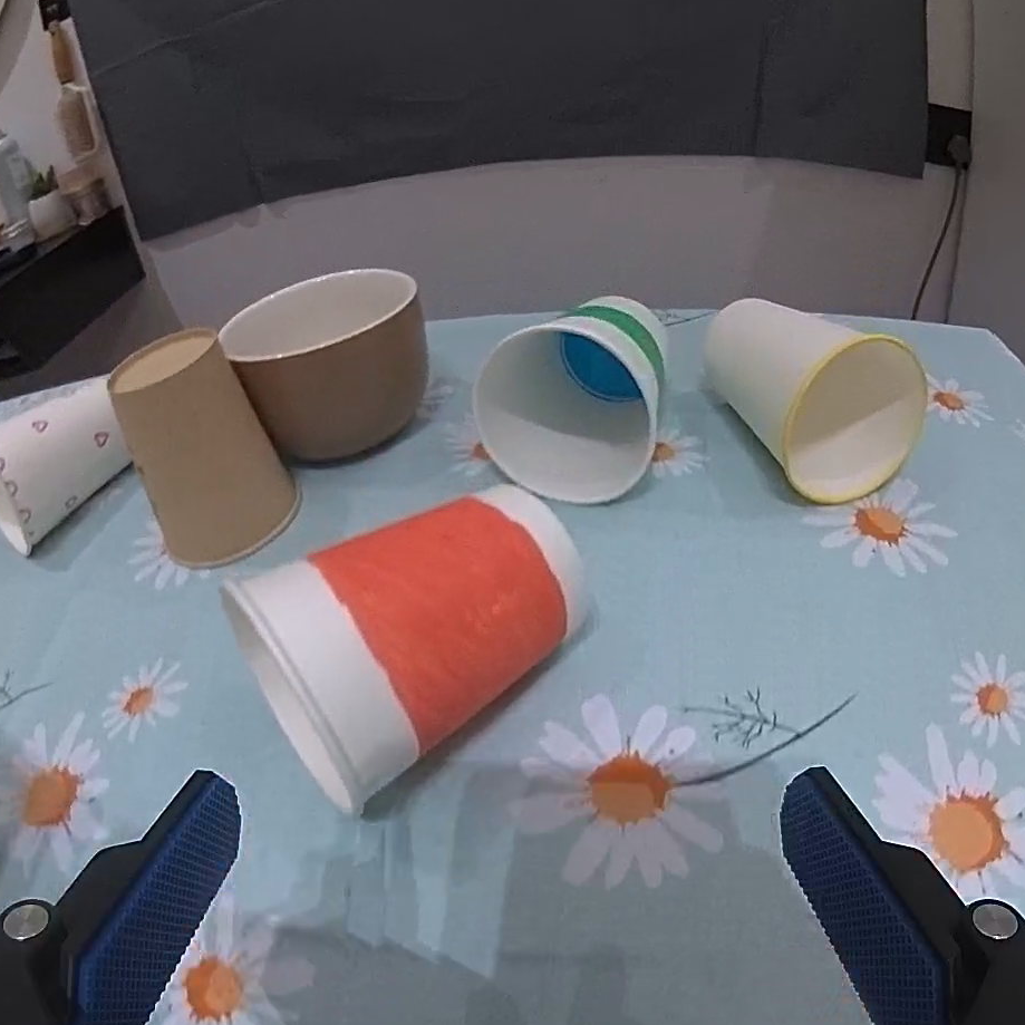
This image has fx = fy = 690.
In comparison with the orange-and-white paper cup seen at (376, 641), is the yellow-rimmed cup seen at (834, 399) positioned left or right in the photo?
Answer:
right
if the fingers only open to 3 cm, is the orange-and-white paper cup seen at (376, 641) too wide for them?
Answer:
Yes.
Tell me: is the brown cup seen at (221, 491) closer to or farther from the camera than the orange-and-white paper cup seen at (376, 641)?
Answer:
farther
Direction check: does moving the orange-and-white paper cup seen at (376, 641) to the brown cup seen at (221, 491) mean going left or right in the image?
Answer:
left
